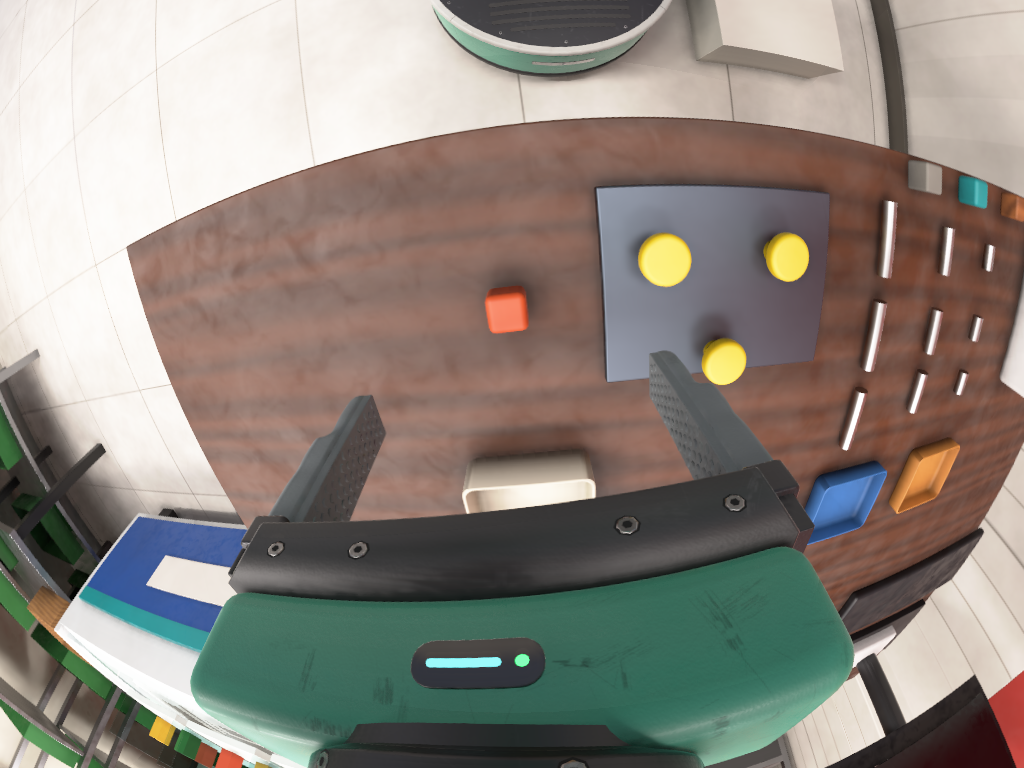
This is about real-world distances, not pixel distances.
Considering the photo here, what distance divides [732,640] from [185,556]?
200.9 cm

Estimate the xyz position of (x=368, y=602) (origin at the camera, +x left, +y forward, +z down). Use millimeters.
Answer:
(25, 62, 38)

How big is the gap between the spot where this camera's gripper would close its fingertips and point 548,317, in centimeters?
15.8

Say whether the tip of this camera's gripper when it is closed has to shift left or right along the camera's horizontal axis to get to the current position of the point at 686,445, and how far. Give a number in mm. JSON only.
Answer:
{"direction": "right", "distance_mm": 55}

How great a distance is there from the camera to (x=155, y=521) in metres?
1.479

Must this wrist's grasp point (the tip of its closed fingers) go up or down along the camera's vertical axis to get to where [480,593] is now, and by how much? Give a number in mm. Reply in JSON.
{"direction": "down", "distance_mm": 29}

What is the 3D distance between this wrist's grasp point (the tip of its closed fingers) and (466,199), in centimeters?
17.3

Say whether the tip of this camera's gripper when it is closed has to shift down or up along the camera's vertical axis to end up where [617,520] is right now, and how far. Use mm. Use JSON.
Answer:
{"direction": "down", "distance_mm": 20}

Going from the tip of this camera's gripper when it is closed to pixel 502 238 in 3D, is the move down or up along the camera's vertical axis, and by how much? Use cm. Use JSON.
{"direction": "up", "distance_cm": 10.7}

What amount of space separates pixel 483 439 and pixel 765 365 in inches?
10.04

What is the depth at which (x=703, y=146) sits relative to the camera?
0.245 metres

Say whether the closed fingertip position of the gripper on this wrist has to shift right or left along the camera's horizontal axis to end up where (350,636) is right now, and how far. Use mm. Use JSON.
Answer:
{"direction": "left", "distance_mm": 25}

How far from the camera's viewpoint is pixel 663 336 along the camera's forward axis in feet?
0.999

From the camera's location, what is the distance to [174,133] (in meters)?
0.896

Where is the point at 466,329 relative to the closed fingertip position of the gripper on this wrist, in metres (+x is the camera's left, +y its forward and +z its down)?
(0.034, 0.152, -0.046)

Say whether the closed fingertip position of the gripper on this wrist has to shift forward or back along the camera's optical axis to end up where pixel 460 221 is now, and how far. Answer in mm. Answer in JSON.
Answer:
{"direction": "forward", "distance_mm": 114}

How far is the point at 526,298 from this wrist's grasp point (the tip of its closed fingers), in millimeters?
155

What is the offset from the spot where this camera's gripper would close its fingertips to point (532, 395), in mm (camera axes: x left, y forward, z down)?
(-17, 177, 5)

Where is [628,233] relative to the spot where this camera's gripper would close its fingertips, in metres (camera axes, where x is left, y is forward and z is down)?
(-0.081, 0.105, -0.109)

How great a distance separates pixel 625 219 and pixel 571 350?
4.28 inches
